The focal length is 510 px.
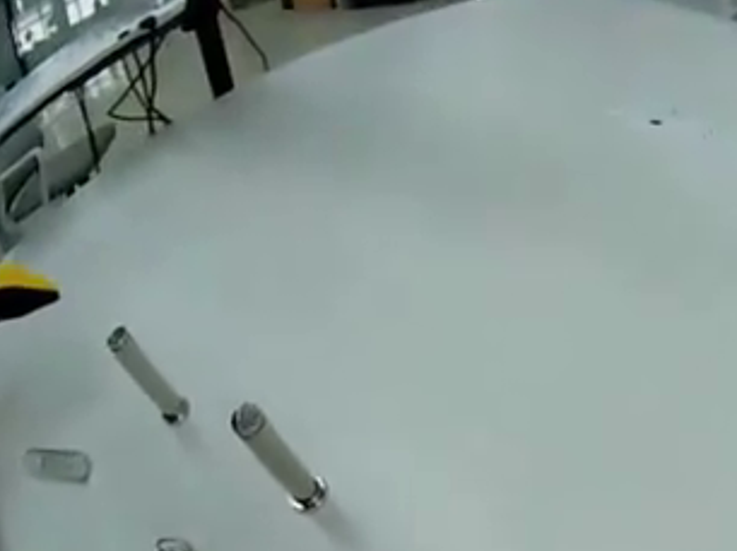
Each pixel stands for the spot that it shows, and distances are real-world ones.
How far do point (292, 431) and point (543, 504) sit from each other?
0.371ft

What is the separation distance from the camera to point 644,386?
19.0 cm

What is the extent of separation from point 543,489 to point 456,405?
2.09 inches

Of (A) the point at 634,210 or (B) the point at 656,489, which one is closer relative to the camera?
(B) the point at 656,489

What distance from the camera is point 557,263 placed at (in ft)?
0.853

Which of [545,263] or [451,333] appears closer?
[451,333]

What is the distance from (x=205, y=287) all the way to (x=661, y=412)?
0.886ft

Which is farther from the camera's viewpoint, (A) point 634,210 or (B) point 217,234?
(B) point 217,234

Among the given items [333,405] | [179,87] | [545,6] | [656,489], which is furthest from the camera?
[179,87]

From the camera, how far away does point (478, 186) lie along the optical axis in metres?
0.333

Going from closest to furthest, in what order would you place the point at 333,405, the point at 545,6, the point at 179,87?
the point at 333,405 → the point at 545,6 → the point at 179,87

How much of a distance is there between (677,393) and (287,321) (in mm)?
198

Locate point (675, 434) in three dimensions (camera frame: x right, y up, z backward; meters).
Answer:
(0.121, -0.062, -0.169)

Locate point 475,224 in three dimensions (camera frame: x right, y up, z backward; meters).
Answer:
(0.062, 0.031, -0.299)

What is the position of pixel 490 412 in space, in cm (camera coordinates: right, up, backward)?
(5.0, -5.7, -20.1)

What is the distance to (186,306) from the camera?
30.9cm

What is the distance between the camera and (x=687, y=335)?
204 mm

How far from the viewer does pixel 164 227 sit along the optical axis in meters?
0.399

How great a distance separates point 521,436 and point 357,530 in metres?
0.076

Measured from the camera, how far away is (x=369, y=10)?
4.410 m

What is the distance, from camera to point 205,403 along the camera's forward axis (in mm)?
245

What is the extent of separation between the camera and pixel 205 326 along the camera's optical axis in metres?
0.290

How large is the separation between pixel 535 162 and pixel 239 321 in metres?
0.223
